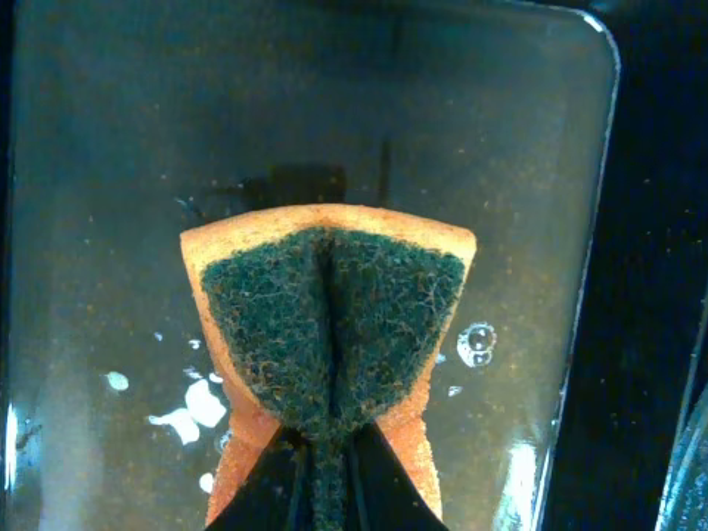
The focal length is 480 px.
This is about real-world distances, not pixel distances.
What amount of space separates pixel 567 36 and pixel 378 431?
12.7cm

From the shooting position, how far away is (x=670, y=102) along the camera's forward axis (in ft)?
0.427

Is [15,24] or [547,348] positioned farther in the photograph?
[547,348]

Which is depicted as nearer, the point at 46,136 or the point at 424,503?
the point at 424,503

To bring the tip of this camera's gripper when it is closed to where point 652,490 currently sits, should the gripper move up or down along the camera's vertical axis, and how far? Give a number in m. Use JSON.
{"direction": "down", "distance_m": 0.024}

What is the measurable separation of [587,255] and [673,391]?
46 millimetres

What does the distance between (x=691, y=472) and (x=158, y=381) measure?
178mm

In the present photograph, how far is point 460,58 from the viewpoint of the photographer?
5.51 inches

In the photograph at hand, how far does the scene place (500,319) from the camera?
0.500ft

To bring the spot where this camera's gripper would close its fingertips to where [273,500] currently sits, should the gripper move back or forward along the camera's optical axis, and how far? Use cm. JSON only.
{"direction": "back", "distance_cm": 3.3}

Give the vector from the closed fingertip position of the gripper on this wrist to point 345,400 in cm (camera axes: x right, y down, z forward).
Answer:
(0.5, -1.0, -1.0)

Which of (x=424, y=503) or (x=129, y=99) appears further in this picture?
(x=129, y=99)

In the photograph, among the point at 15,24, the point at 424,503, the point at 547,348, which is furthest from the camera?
the point at 547,348

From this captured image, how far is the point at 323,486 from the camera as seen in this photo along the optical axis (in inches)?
3.21

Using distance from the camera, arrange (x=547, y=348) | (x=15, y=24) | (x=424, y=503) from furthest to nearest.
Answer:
1. (x=547, y=348)
2. (x=15, y=24)
3. (x=424, y=503)

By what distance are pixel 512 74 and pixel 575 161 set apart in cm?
3.3

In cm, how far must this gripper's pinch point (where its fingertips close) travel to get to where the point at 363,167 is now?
7.8

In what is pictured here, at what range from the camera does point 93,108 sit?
5.05 inches

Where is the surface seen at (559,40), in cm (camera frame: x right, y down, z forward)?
(6.0, -6.6, 14.3)

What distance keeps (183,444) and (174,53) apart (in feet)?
0.377

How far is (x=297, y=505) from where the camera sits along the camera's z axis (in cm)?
6.8

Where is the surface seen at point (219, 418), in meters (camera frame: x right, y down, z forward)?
(-0.042, 0.047, 0.145)

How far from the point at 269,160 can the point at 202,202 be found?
0.075 feet

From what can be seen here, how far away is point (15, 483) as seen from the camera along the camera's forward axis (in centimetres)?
13.8

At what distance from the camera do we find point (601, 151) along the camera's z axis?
14.9 centimetres

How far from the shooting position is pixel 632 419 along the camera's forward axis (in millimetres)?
133

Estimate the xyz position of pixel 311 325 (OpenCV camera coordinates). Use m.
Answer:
(-0.008, 0.011, 0.088)
